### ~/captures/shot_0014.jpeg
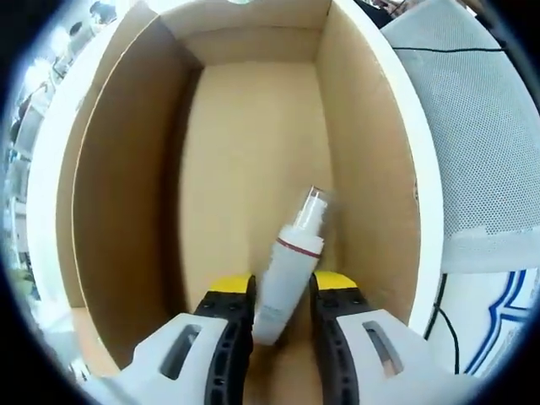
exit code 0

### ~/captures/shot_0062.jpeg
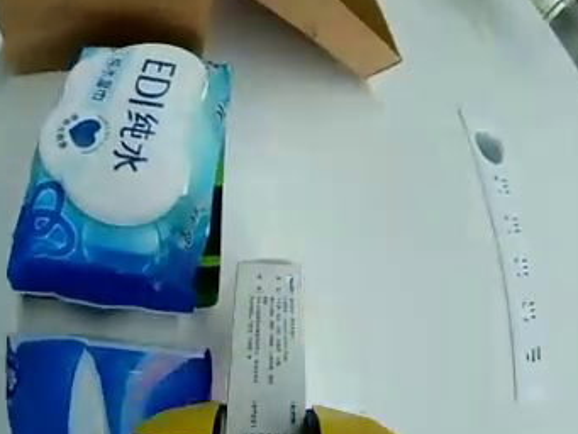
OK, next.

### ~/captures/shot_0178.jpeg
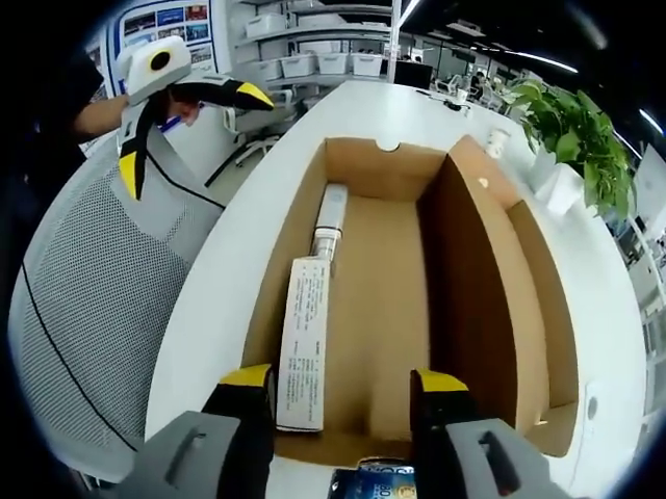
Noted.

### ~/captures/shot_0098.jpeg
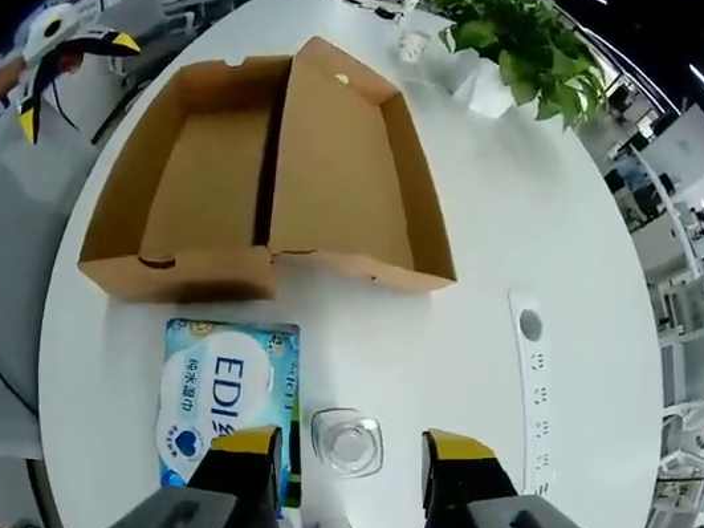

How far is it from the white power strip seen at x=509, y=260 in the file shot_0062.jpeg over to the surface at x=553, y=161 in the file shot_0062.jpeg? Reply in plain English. That's roughly 8.7 inches.
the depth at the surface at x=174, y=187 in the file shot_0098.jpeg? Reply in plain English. It's 10.4 inches away.
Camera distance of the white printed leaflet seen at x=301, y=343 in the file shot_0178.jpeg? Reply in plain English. It's about 4.9 inches away.
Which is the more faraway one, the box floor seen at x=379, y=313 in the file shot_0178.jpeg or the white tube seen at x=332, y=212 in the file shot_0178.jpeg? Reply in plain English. The white tube is deeper.
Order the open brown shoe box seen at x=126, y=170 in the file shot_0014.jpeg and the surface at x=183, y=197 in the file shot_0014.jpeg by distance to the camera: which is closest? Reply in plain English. The open brown shoe box seen at x=126, y=170 in the file shot_0014.jpeg is closest.
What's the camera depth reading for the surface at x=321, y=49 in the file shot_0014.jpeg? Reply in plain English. Somewhere near 5.0 inches.
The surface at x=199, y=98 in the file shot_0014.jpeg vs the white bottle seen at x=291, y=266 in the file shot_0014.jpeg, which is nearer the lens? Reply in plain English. The white bottle seen at x=291, y=266 in the file shot_0014.jpeg is nearer.
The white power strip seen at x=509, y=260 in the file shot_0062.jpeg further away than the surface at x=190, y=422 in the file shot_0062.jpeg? yes
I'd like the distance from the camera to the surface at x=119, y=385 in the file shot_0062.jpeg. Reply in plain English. Looks like 4.6 inches.
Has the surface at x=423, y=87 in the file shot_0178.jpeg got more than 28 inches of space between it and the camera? yes
